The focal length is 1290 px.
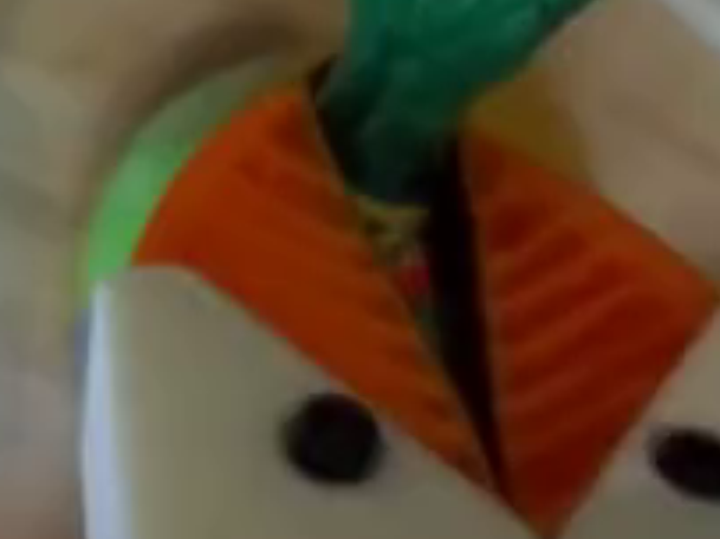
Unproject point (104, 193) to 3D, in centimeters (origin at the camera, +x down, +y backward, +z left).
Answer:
(-2.4, -41.2, 8.2)

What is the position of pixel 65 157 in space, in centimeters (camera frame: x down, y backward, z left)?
(-3.5, -40.4, 9.3)

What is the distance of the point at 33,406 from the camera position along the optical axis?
39.8 centimetres

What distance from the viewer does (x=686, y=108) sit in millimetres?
585

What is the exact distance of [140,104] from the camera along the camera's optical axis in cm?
42.0

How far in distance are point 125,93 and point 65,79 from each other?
2.3 centimetres

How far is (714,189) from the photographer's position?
0.597 m

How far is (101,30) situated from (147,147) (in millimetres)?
42

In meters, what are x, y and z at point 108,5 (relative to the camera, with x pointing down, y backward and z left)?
(-0.086, -0.412, 0.081)

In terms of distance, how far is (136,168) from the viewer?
40.6 cm

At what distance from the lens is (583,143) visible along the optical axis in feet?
1.809

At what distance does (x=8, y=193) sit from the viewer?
0.391 meters

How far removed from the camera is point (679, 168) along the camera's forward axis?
583 millimetres

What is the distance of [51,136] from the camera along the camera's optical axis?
400 millimetres
